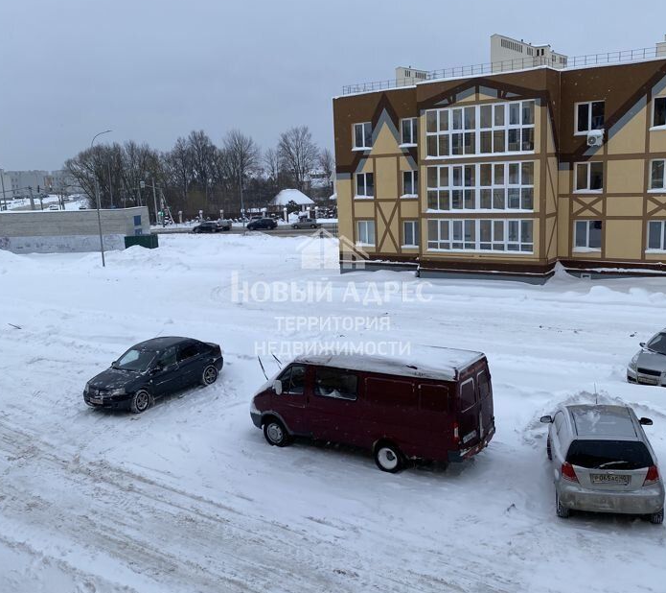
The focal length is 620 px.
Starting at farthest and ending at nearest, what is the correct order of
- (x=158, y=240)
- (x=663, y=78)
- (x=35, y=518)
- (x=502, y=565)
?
(x=158, y=240)
(x=663, y=78)
(x=35, y=518)
(x=502, y=565)

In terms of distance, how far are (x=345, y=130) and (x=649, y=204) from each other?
15027mm

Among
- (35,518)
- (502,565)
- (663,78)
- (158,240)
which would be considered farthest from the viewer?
(158,240)

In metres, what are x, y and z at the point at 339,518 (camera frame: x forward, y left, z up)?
(8.69, -0.09, -3.12)

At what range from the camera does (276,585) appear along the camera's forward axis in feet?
23.9

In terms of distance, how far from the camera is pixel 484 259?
2873cm

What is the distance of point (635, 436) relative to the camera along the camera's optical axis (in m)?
8.13

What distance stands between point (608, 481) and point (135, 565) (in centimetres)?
609

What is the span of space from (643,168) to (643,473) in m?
22.0

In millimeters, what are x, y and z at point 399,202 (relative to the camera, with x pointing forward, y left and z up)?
(31708, -3406, 4815)

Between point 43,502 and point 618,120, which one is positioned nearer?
point 43,502

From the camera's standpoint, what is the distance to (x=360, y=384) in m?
10.1

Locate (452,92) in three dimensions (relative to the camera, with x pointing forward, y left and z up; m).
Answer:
(27.70, -5.40, 9.18)

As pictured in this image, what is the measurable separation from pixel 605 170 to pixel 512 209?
14.1 ft

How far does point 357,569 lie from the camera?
7.49 metres

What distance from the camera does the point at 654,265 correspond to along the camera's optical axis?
87.3ft

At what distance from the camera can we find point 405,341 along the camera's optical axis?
60.6 feet

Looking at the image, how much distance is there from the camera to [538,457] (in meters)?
10.2

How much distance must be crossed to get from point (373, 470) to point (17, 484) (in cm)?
589

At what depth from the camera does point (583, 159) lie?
2741cm

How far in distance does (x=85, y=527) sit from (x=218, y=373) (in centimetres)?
696

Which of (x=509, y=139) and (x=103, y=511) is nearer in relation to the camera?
(x=103, y=511)

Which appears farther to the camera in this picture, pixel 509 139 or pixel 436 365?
pixel 509 139
